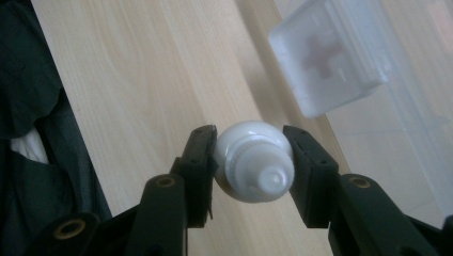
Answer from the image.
Operator: Looking at the picture, what's the actual width of the small white bottle at (252, 152)?
Robot: I'd estimate 2.7 centimeters.
Operator: Depth reading at the small white bottle at (252, 152)?
Robot: 7.9 centimeters from the camera.
